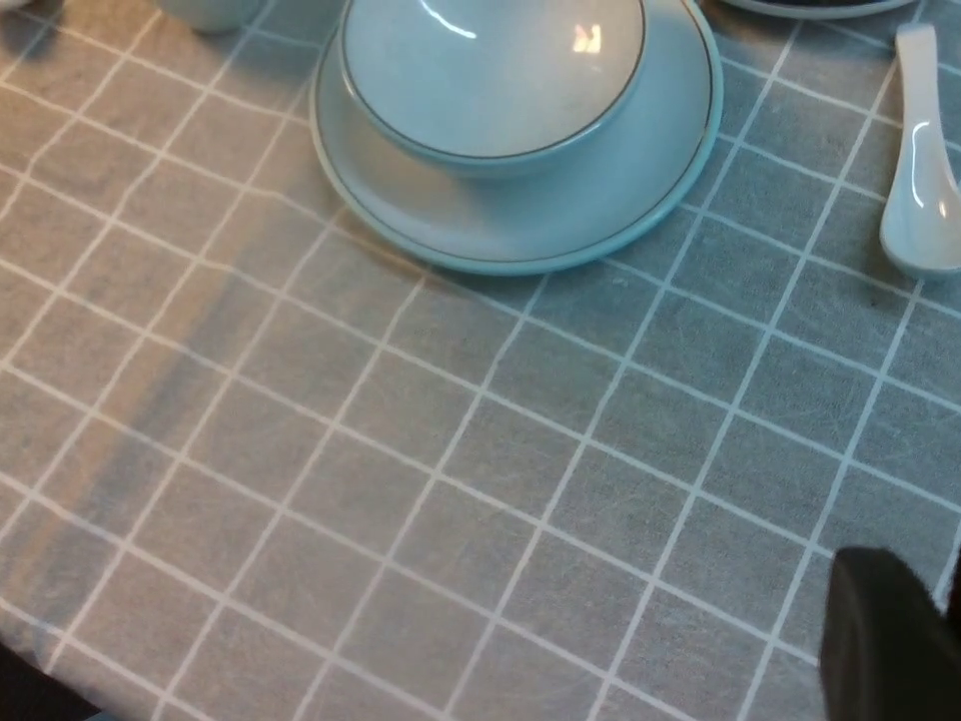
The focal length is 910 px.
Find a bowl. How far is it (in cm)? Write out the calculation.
Location: (488, 81)
Edges: (350, 87), (633, 87)
Size in the image = 633 − 350 = 283 px
Physical size ≈ 11.5 cm
Distance from the camera = focal length × physical size / size in the image = 910 × 11.5 / 283 = 37.0 cm
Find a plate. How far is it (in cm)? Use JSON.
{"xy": [528, 223], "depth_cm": 39.0}
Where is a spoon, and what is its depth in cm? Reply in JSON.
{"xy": [932, 233], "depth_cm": 38.0}
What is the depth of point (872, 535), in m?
0.350
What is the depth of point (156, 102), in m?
0.432
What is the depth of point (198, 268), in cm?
40.1
